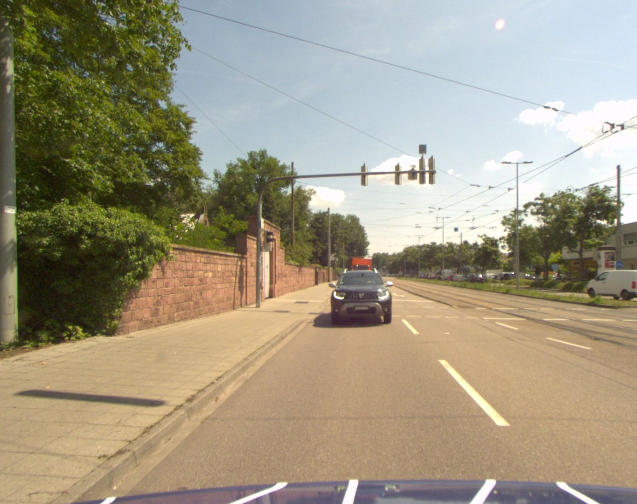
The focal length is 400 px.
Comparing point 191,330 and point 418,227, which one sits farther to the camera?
point 418,227

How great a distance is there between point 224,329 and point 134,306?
254cm

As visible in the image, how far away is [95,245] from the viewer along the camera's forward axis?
7456 mm

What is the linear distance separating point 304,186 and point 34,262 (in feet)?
189

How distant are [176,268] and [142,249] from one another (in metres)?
2.53

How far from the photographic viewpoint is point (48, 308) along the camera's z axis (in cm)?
823

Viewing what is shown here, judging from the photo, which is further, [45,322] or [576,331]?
[576,331]

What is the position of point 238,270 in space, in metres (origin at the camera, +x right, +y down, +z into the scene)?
(-3.01, 0.73, 16.06)

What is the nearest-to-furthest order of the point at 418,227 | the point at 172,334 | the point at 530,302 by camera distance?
the point at 172,334 → the point at 530,302 → the point at 418,227

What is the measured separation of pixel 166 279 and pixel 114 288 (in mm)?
2326

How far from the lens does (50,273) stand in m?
8.17

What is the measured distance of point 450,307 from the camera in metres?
19.1

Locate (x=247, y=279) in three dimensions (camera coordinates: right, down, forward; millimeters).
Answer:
(-2845, 1164, 17087)

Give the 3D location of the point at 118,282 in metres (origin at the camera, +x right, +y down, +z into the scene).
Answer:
(-3.83, 0.63, 8.23)

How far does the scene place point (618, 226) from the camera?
39513 millimetres

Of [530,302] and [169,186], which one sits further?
[530,302]

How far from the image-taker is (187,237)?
16.0 metres

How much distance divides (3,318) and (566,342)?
37.7 ft

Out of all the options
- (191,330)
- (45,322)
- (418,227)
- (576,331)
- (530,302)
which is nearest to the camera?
(45,322)

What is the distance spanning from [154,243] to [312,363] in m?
4.38

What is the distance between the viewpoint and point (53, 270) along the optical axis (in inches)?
320

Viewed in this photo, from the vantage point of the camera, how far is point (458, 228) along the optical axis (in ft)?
110

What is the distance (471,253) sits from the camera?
7762cm
